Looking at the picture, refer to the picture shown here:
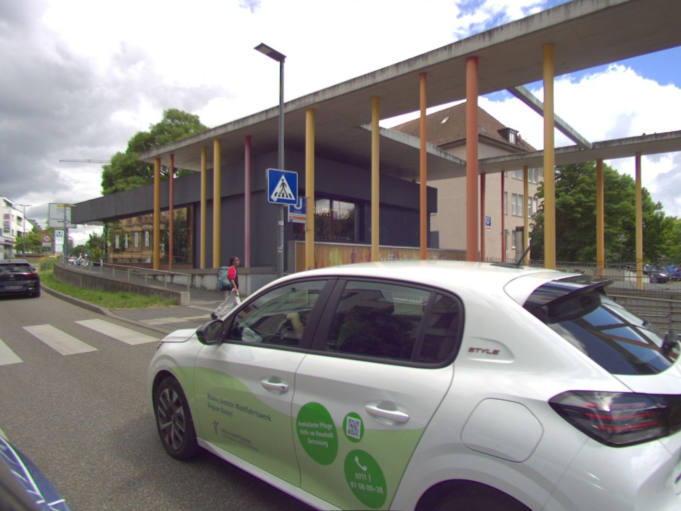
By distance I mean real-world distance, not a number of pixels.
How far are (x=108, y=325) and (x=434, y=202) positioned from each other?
60.2 feet

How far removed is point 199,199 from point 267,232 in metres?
5.34

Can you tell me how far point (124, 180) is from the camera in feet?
154

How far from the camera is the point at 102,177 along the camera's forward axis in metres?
50.0

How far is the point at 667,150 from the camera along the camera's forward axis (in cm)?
1749

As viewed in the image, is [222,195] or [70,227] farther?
[70,227]

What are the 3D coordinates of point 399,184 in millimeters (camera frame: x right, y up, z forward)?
(3093, 3556, 21804)

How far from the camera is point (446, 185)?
40063 millimetres

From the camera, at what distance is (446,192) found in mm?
39815

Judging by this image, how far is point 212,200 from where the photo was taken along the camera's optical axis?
19762 millimetres

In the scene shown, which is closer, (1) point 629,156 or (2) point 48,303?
(2) point 48,303

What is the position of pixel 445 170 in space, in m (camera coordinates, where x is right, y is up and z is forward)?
(5.59, 4.40, 22.28)

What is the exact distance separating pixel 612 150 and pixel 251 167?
1531 centimetres

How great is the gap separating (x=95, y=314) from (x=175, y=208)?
440 inches

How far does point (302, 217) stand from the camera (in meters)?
13.7

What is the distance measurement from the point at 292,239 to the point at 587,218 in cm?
2136

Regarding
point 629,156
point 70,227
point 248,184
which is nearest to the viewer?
point 248,184

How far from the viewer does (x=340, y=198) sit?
62.4ft

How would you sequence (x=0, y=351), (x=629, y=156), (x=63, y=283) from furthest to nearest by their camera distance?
1. (x=63, y=283)
2. (x=629, y=156)
3. (x=0, y=351)

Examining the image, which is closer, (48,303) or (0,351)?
(0,351)

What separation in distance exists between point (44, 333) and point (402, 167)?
1718 cm

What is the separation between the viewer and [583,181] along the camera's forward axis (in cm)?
2770

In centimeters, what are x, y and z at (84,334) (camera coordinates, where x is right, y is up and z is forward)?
(-523, -157, 897)
